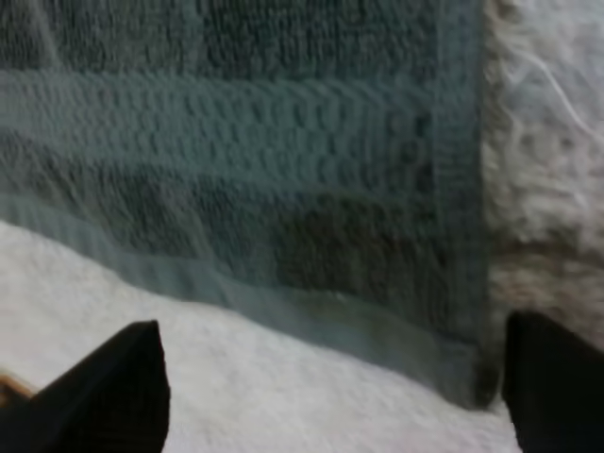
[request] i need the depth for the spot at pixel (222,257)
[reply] 15.9 centimeters
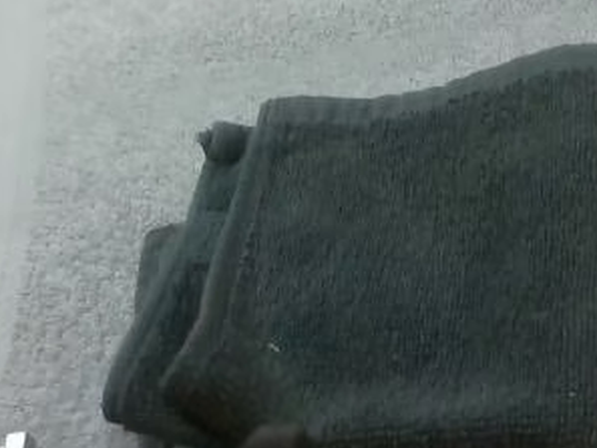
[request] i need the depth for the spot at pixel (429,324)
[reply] 32.9 centimeters
